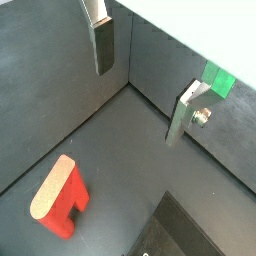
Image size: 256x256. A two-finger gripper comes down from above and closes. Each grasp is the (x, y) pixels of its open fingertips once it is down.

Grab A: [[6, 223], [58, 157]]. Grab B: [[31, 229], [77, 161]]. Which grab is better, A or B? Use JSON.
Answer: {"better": "B", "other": "misses"}

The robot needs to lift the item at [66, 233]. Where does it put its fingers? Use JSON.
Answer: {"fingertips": [[32, 230], [86, 167]]}

